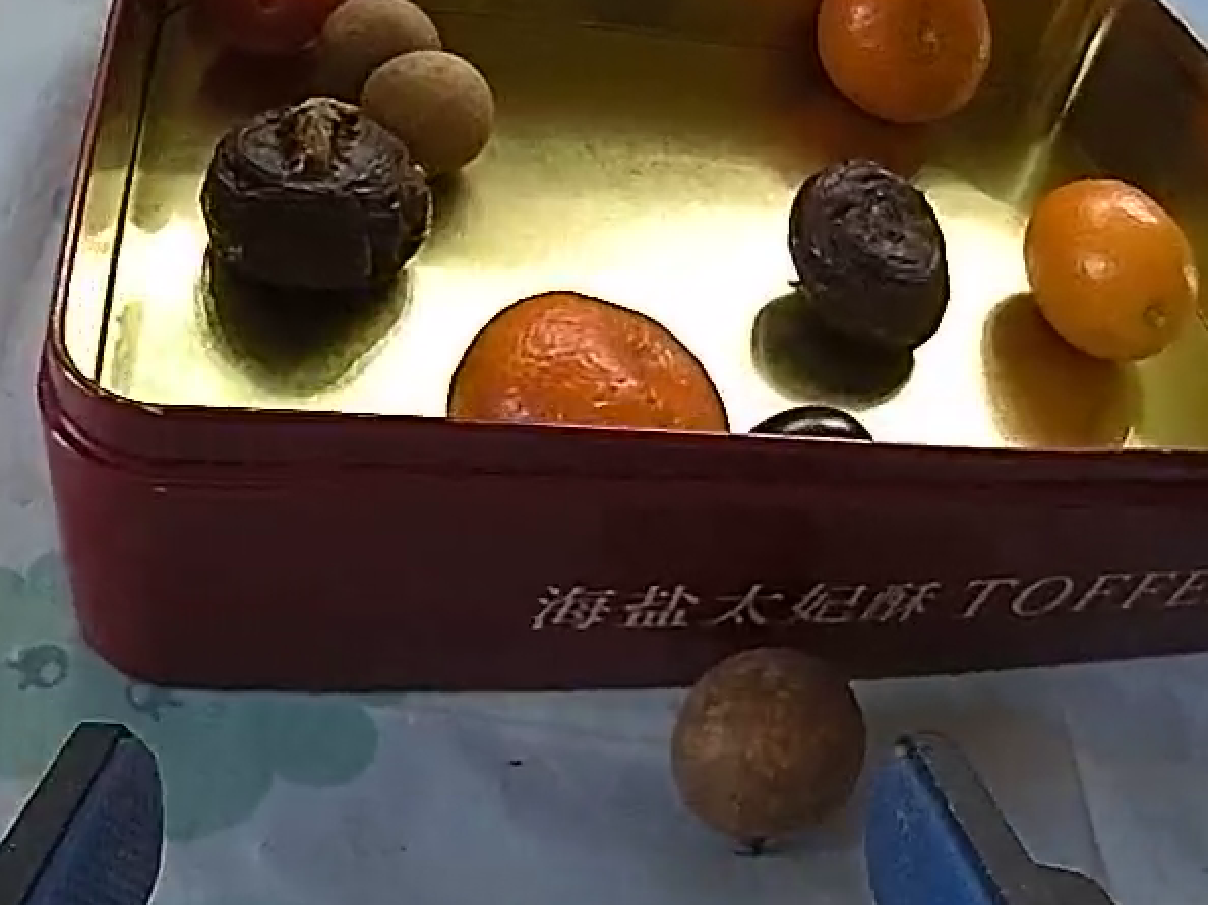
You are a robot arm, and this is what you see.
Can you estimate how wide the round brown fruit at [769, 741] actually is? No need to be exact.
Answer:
about 25 millimetres
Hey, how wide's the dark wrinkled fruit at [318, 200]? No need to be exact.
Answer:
about 38 millimetres
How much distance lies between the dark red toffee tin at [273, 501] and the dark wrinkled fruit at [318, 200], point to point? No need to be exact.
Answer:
about 79 millimetres
